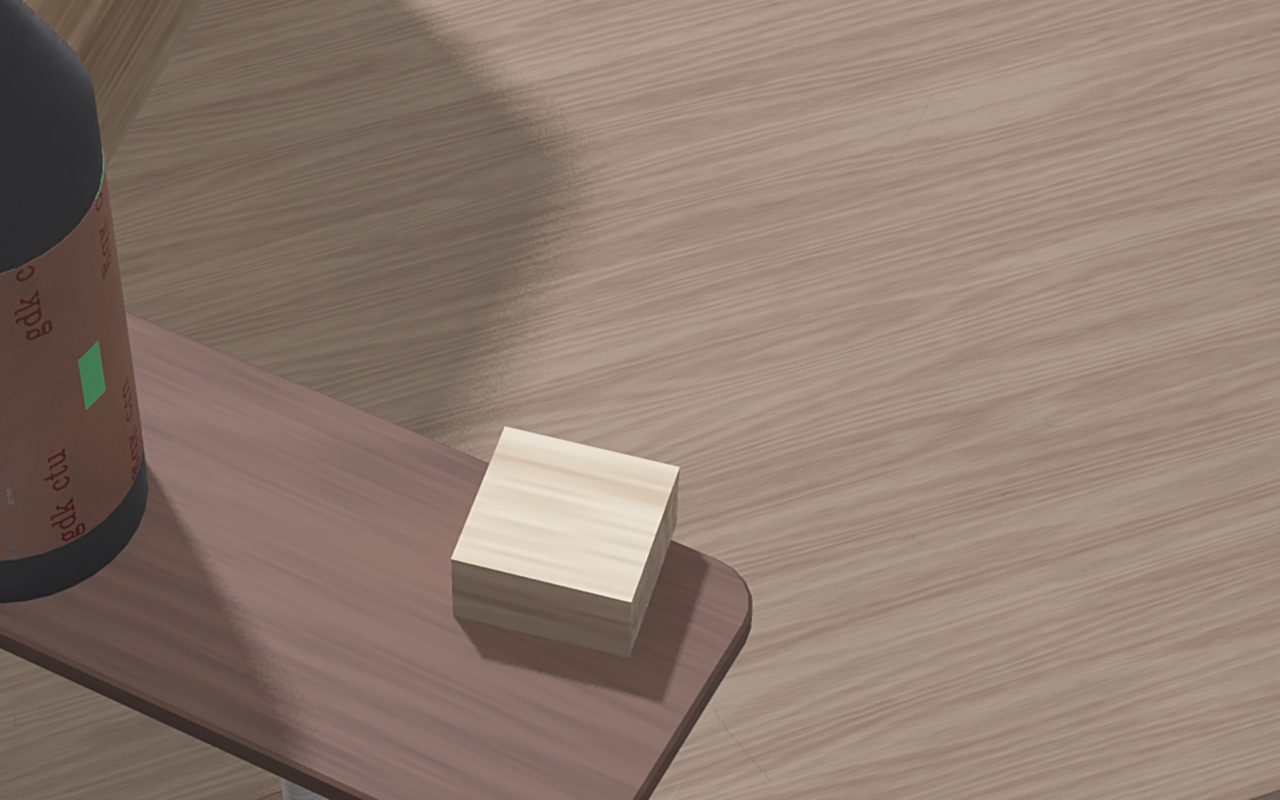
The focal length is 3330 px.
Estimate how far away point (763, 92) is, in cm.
103.4
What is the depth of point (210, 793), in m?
0.860
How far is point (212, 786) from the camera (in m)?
0.861
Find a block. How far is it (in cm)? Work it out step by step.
Pixel: (565, 541)
Edges: (468, 517), (661, 564)
Size in pixels = √((661 - 468)² + (564 - 517)²) = 199 px
Actual size ≈ 4.3 cm
Depth = focal length · actual size / size in pixels = 3330 · 4.3 / 199 = 72.0 cm
